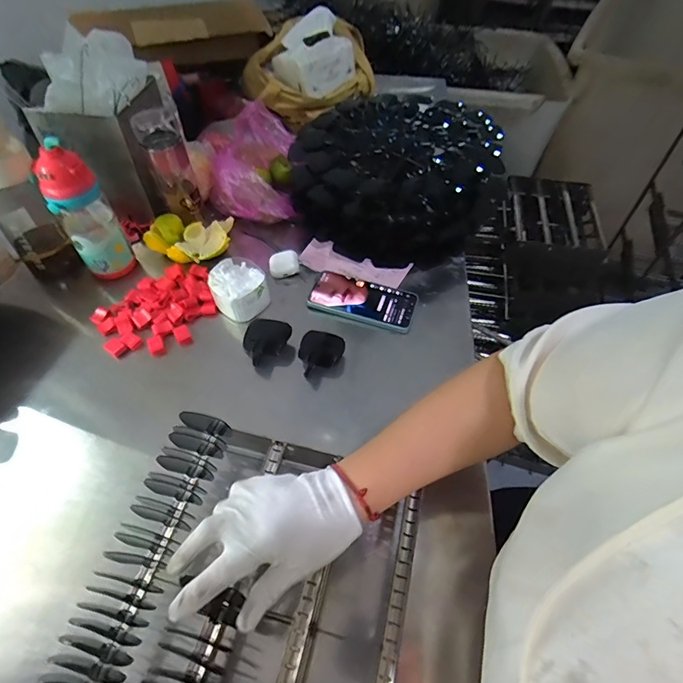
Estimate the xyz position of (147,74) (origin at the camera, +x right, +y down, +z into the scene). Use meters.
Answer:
(-0.321, -0.442, 0.708)

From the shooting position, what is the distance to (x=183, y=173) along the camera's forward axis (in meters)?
0.711

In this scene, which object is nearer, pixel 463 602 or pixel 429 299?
pixel 463 602

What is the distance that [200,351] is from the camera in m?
0.630

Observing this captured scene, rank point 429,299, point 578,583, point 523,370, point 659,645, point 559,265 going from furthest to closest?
point 559,265
point 429,299
point 523,370
point 578,583
point 659,645

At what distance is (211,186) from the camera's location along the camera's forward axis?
0.786 meters

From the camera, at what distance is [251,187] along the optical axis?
0.710 m

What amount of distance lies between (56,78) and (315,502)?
738mm

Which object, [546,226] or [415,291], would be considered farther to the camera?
[546,226]

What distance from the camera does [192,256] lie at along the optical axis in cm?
69.2

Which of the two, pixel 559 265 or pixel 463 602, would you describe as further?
pixel 559 265

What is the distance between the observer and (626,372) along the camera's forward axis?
25.3 cm

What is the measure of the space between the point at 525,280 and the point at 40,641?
1.259m

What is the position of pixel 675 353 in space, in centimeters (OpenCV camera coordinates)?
(16.9, 0.6, 21.7)

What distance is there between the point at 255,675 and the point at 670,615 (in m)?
0.417

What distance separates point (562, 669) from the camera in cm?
24.0

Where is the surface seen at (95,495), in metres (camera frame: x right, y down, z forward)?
(-0.282, 0.176, 0.488)

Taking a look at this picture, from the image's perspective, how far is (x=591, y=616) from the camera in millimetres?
227

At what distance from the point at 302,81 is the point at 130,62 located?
0.324 meters

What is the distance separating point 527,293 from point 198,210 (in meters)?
0.946

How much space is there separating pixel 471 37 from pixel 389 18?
26.5 cm

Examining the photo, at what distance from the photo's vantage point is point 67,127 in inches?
25.83

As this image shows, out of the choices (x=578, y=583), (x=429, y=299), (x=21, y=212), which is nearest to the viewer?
(x=578, y=583)
